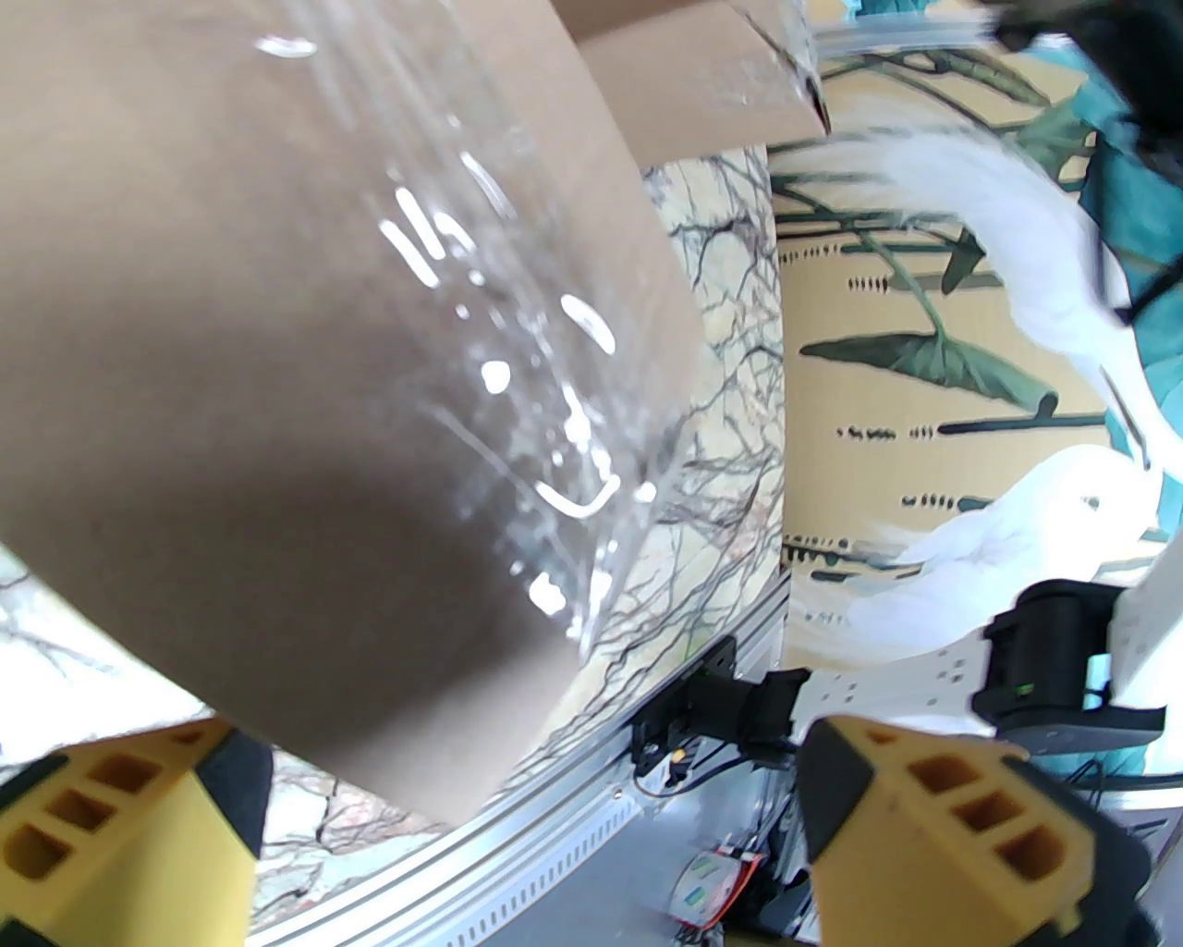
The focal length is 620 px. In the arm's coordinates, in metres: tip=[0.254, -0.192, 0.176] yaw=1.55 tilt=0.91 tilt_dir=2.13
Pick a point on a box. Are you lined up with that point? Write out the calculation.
Box: pixel (708, 77)
Spot straight below the gripper: (177, 565)
Gap right in the image ~ 0.173 m
Gap up in the image ~ 0.221 m
Image right, in the arm's axes = (cos(yaw), sin(yaw)) = (cos(1.55), sin(1.55)) = (0.021, 1.000)
Image up, in the arm's axes = (-sin(yaw), cos(yaw)) = (-1.000, 0.021)
Move = gap right * image right + gap up * image up = 0.173 * (0.021, 1.000) + 0.221 * (-1.000, 0.021) = (-0.217, 0.178) m
Goal = tip + move = (0.254, -0.192) + (-0.217, 0.178) = (0.037, -0.014) m
Length of the move = sqrt((-0.217)**2 + 0.178**2) = 0.281 m
Lined up (within 0.02 m)? 0.281 >= 0.02, so no
